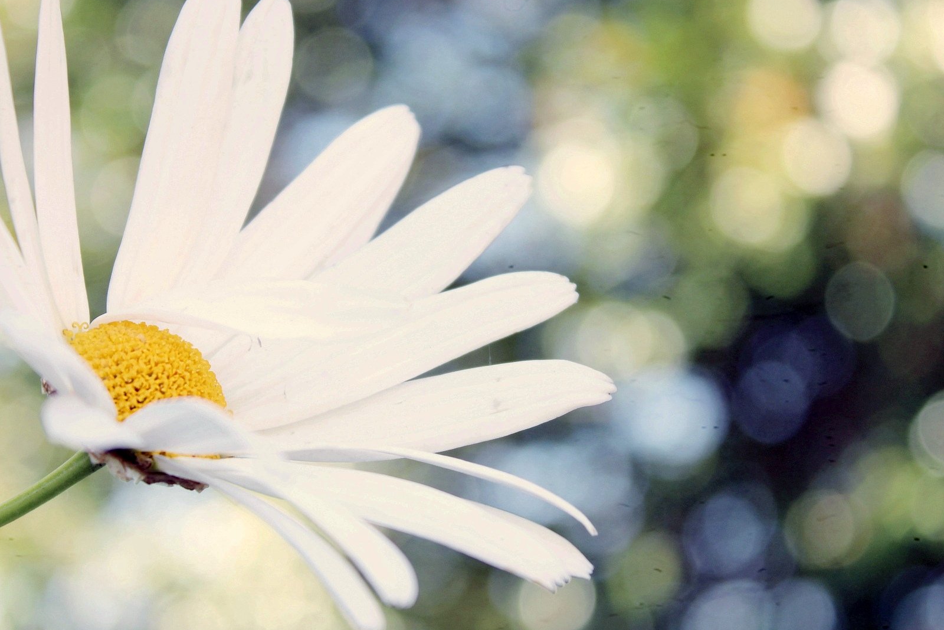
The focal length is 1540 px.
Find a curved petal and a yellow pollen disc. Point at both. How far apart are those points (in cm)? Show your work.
Curved petal: at (9, 140), depth ≈ 11.6 cm
Yellow pollen disc: at (144, 365), depth ≈ 12.8 cm
Offset across the image ≈ 1.9 cm
Depth offset = 12.8 - 11.6 = 1.2 cm
Straight-line distance = √(offset across the image² + depth offset²) = √(1.9² + 1.2²) = 2.2 cm
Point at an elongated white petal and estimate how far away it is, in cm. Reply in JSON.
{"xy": [454, 408], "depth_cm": 13.2}
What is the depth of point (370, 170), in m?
0.14
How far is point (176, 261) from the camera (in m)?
0.14
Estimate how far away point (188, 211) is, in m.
0.14
